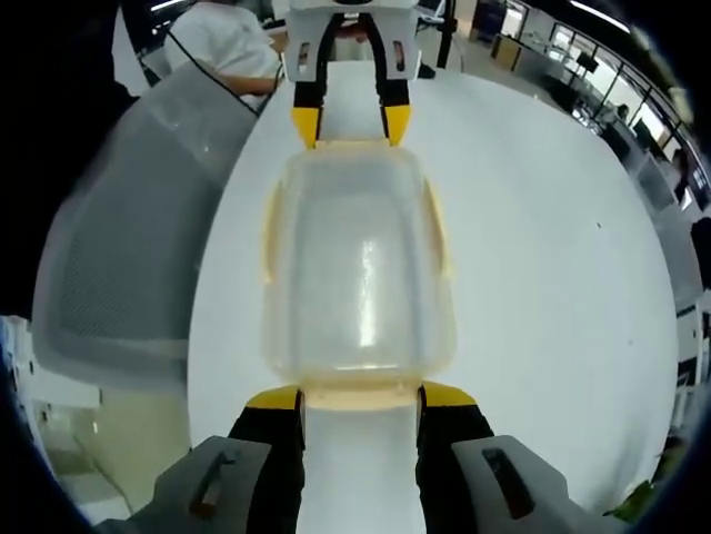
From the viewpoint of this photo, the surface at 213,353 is 7.2 in away.
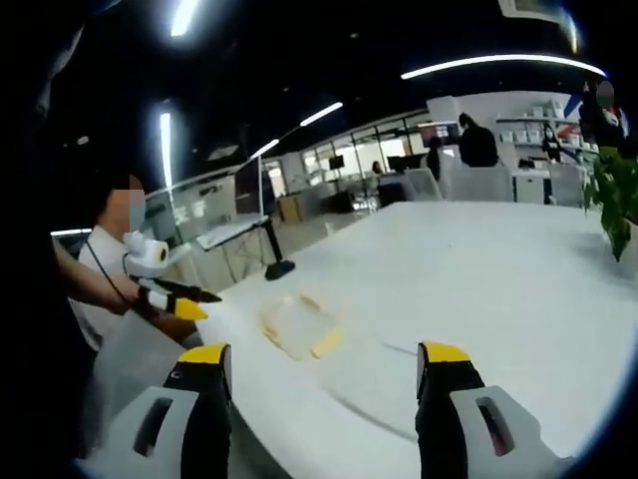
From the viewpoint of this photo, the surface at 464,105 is 134.3 in away.
